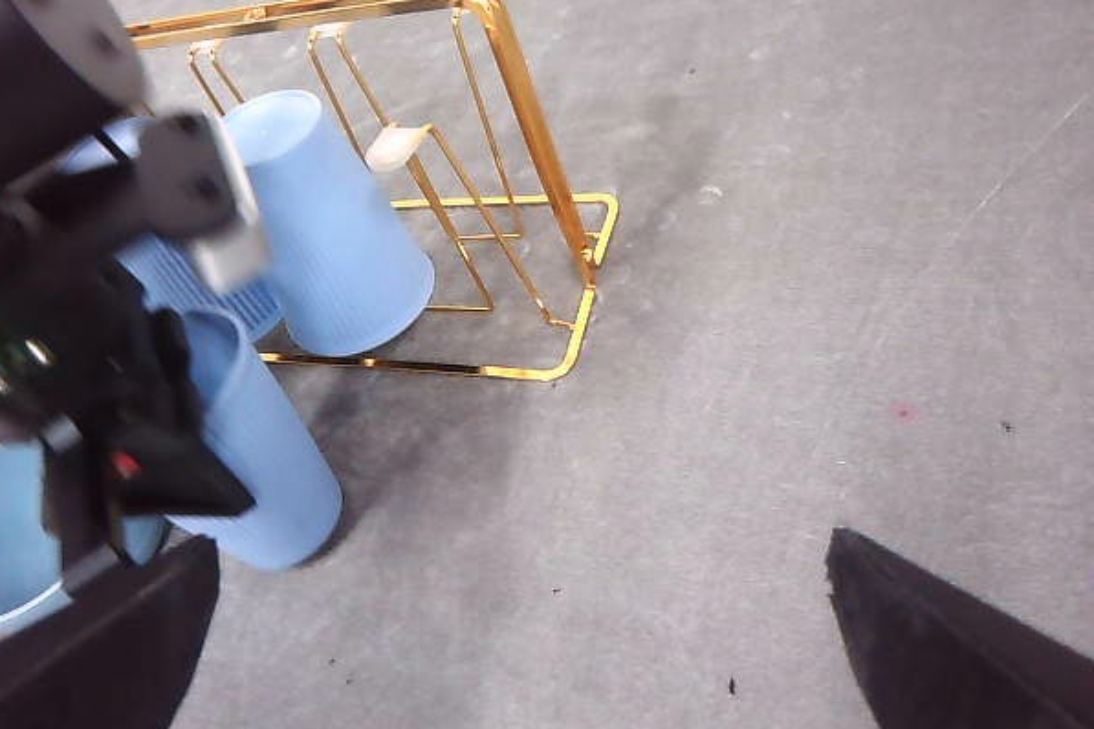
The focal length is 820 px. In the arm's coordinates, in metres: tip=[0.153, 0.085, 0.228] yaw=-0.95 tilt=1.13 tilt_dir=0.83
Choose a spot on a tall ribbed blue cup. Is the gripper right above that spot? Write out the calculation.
Tall ribbed blue cup: pixel (350, 272)
Spot straight below the gripper: below the image
Error right in the image ≈ -0.133 m
Error up in the image ≈ 0.223 m
Image right, in the arm's axes = (cos(yaw), sin(yaw)) = (cos(-0.95), sin(-0.95)) = (0.582, -0.813)
Image up, in the arm's axes = (-sin(yaw), cos(yaw)) = (0.813, 0.582)
Move = error right × image right + error up × image up = -0.133 × (0.582, -0.813) + 0.223 × (0.813, 0.582) = (0.104, 0.238) m
Target = tip + move = (0.153, 0.085) + (0.104, 0.238) = (0.257, 0.323) m
Length of the move = √(0.104² + 0.238²) = 0.260 m
Lined up (within 0.02 m)? 0.260 ≥ 0.02, so no
